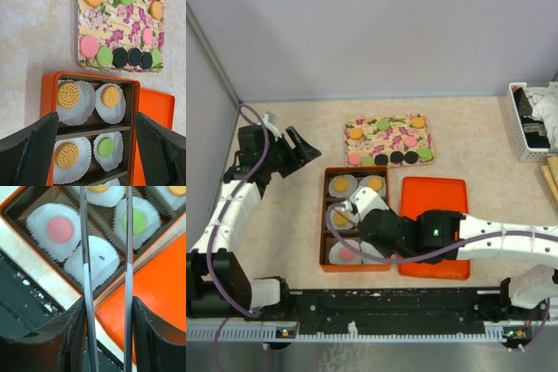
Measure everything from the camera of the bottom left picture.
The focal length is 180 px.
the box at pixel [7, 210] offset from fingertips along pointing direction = 16.3cm
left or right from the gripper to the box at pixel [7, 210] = left
